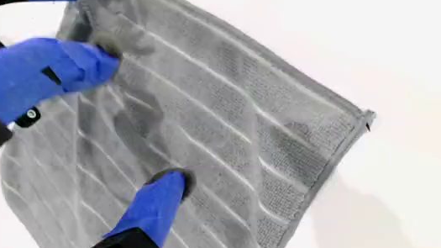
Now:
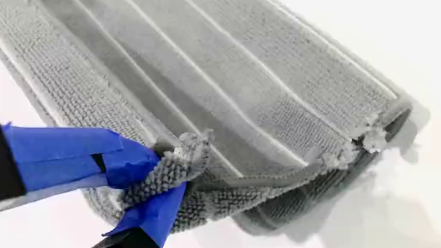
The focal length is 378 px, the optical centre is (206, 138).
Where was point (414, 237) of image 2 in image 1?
out of view
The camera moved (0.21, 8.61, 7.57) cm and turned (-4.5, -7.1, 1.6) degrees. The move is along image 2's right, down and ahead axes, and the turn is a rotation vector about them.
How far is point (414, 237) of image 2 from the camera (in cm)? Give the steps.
In image 1: out of view, so can't triangulate
Estimated depth ≈ 16.2 cm
